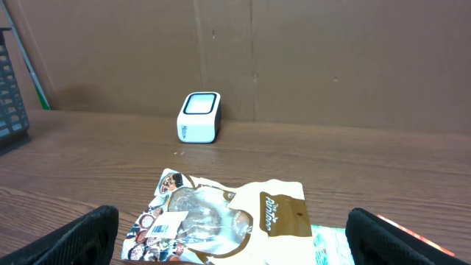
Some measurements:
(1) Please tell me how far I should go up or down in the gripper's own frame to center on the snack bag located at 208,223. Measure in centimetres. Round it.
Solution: 16 cm down
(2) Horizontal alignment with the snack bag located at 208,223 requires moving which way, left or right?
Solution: Left
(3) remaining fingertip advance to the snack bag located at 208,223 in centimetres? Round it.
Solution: About 16 cm
